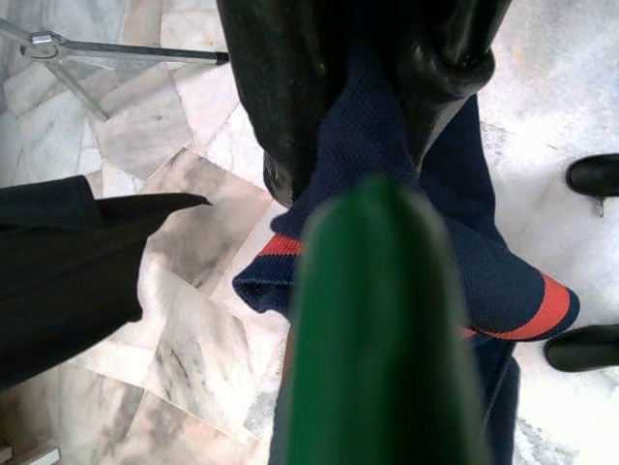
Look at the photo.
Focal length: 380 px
point (x=53, y=444) or point (x=61, y=67) farther away ... point (x=53, y=444)
point (x=203, y=130) camera range ... 94 centimetres
3D dist point (x=40, y=139) to point (x=203, y=130) ... 60 centimetres
